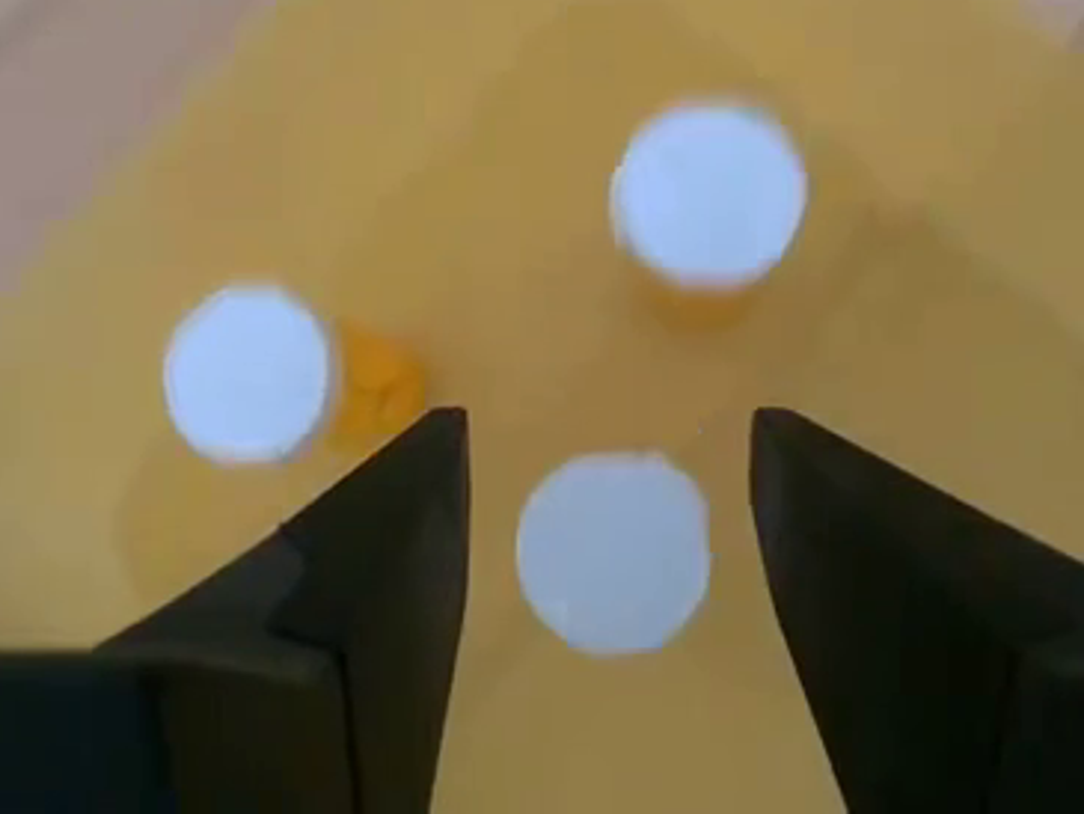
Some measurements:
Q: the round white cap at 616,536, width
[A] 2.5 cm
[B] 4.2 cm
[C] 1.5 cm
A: [A]
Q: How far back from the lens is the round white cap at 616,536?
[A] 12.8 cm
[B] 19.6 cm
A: [A]
